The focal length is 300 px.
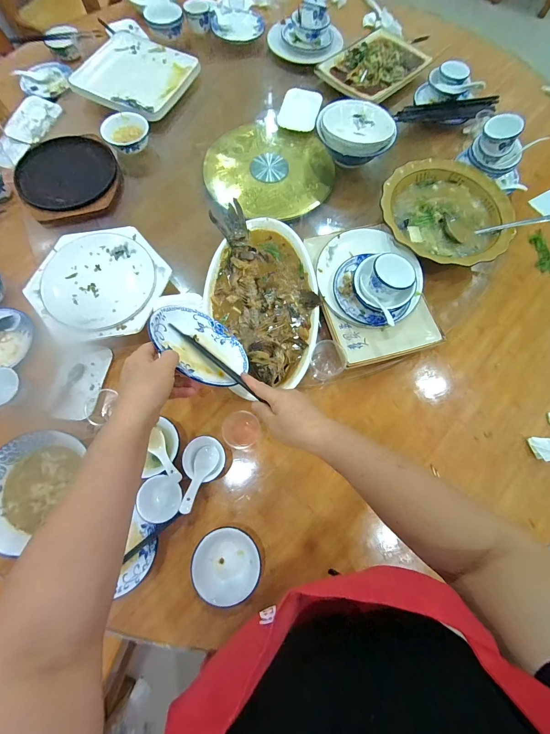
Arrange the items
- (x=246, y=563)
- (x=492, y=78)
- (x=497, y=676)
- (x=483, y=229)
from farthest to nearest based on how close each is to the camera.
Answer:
(x=492, y=78)
(x=483, y=229)
(x=246, y=563)
(x=497, y=676)

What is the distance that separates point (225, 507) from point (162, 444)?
16.2cm

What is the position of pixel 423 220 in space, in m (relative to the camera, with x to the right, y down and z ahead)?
(0.318, -0.314, 0.652)

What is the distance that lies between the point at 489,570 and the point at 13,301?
91.0 centimetres

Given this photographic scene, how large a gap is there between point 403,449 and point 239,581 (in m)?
0.370

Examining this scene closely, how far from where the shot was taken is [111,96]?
0.757m

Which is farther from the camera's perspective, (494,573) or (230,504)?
(230,504)

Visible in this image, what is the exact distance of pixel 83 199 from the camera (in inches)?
27.33

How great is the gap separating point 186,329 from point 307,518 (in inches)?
15.53

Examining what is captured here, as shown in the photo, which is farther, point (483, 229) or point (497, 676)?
point (483, 229)

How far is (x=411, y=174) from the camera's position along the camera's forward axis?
0.666 metres

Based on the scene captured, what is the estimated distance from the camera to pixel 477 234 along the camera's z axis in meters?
0.651

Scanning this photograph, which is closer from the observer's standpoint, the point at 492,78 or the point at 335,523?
the point at 335,523

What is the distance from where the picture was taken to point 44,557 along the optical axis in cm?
23.9

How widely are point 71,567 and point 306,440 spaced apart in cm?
24.7

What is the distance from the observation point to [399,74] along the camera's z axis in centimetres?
82.6

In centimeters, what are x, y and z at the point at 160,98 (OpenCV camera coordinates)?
(-28.9, -67.4, 76.2)

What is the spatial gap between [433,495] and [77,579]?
1.106 feet

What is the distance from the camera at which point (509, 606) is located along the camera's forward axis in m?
0.250

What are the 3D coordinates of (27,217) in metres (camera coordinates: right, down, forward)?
(-0.536, -0.323, 0.657)

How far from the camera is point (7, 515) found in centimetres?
50.9

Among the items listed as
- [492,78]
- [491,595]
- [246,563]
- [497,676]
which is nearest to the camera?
[497,676]

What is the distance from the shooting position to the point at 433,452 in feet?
1.913
